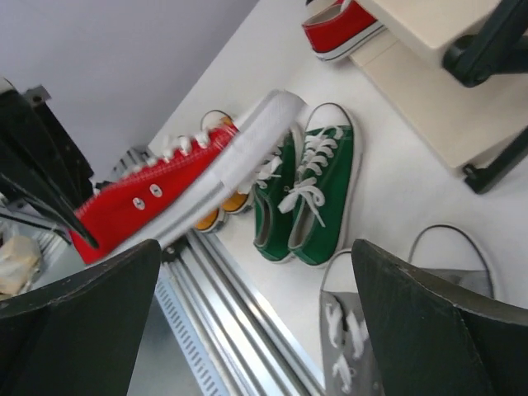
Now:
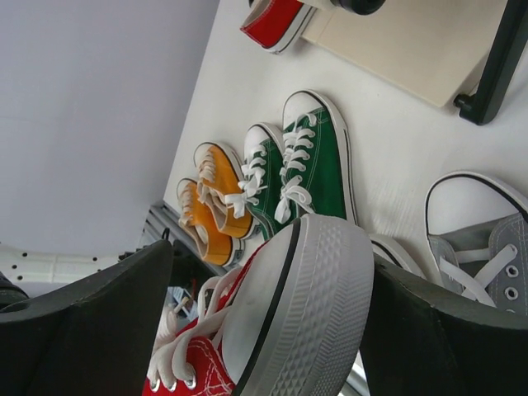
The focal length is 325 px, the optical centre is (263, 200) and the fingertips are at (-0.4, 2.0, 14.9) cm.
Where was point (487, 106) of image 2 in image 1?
[489, 181]
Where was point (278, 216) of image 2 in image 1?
[282, 206]
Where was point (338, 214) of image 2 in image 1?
[336, 222]
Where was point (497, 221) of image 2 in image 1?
[467, 272]
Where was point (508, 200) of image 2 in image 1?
[480, 259]
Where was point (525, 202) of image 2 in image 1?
[491, 264]
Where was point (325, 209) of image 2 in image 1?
[327, 214]
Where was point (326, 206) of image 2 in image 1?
[329, 212]
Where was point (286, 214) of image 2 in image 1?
[291, 206]
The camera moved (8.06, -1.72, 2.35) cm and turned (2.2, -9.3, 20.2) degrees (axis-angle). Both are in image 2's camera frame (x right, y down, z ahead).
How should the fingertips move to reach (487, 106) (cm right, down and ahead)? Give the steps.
Same point in image 1: (489, 181)
Lens distortion: small
Without the rotation = (489, 181) rotated by (-2.2, 9.3, -20.2) degrees = (553, 95)
Parallax in x = 553 - 487 = 66 px
Pixels from centre = 553 - 263 = 290 px
Depth = (focal length * move right - pixels from centre * move ahead) / parallax = (325 * 8.06 - 290 * 2.35) / 66 = (2619.5 - 681.5) / 66 = 1938 / 66 = 29.4 cm
Right of the camera ≈ 20.6 cm
Down from the camera ≈ -8.7 cm
Offset = (right, down, depth) - fingertips = (20.6, -8.7, 29.4) - (-0.4, 2.0, 14.9) = (21.0, -10.7, 14.5) cm
Between the fingers? no
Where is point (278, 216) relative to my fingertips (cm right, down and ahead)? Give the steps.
Same point in image 1: (282, 206)
Lens distortion: small
Without the rotation = (282, 206) rotated by (-2.2, 9.3, -20.2) degrees = (338, 202)
Parallax in x = 338 - 278 = 60 px
Pixels from centre = 338 - 263 = 75 px
Depth = (focal length * move right - pixels from centre * move ahead) / parallax = (325 * 8.06 - 75 * 2.35) / 60 = (2619.5 - 176.25) / 60 = 2443.25 / 60 = 40.7 cm
Right of the camera = (x - centre x) * depth / focal length = (278 - 263) * 40.7 / 325 = 1.9 cm
Down from the camera = (y - centre y) * depth / focal length = (216 - 200) * 40.7 / 325 = 2.0 cm
Offset = (right, down, depth) - fingertips = (1.9, 2.0, 40.7) - (-0.4, 2.0, 14.9) = (2.3, 0.0, 25.8) cm
Between the fingers? no
